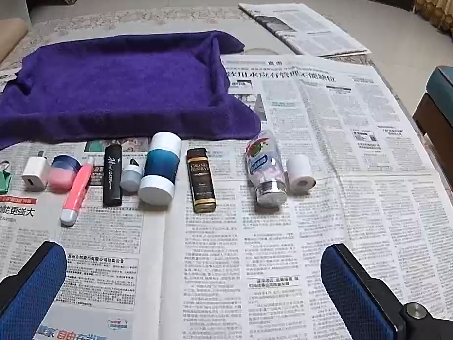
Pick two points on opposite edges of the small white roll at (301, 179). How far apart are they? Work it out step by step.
Real size: about 4.5 cm
Edges: (293, 155), (306, 193)
Size in pixels = sqrt((306 - 293)^2 + (193 - 155)^2) = 40 px
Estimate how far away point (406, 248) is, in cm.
26.4
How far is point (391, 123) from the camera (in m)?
0.39
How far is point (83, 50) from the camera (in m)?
0.49
